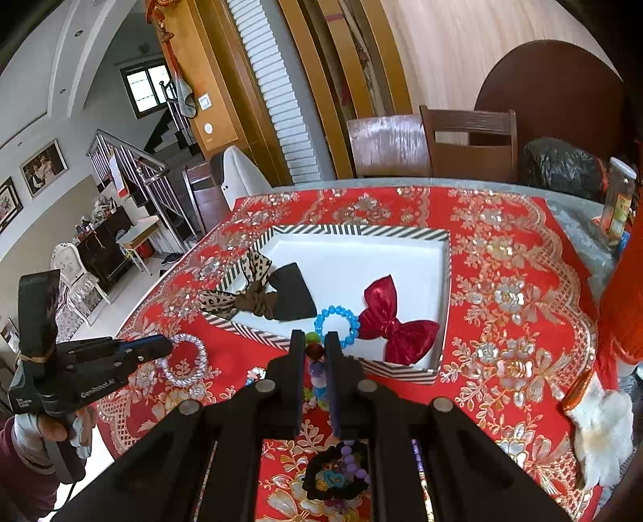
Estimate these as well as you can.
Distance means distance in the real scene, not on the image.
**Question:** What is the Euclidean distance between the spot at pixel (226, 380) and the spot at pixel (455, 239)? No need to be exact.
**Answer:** 0.41 m

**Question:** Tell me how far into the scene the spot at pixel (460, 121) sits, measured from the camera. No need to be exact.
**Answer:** 0.64 m

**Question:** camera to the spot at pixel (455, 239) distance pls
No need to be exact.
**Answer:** 0.36 m

